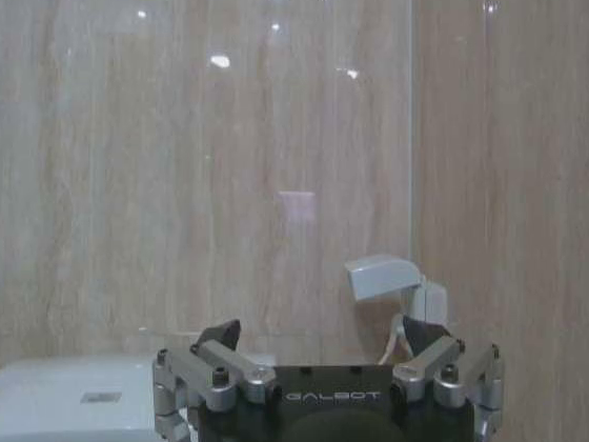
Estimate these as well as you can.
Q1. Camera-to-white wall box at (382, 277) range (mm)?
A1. 527 millimeters.

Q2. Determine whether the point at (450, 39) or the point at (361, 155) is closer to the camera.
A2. The point at (450, 39).

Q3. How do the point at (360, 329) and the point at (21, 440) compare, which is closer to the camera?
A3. The point at (21, 440).

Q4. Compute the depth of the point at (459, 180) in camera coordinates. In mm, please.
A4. 540 millimeters.

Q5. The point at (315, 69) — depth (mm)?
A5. 672 millimeters.

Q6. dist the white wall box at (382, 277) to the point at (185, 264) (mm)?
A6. 360 millimeters.

